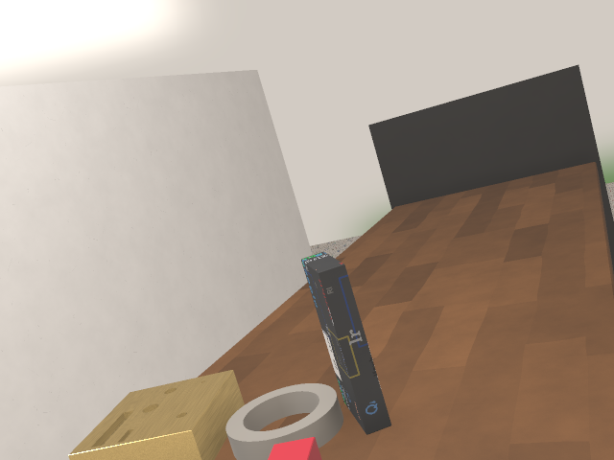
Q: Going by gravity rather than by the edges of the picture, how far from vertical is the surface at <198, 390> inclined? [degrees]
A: 90
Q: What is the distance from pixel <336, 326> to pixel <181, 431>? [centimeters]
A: 17.3
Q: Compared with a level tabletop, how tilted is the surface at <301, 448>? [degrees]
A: 0
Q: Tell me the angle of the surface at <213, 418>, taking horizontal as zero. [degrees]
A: 90
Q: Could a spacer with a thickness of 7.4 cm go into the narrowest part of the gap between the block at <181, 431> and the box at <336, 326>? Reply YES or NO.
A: YES
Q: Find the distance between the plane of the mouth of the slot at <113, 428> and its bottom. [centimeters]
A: 0.7
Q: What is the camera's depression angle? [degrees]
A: 8
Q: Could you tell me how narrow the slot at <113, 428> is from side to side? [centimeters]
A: 1.3
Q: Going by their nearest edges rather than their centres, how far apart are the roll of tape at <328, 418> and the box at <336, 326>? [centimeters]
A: 0.8
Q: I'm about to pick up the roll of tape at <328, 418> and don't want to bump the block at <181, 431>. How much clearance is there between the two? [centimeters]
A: 1.4
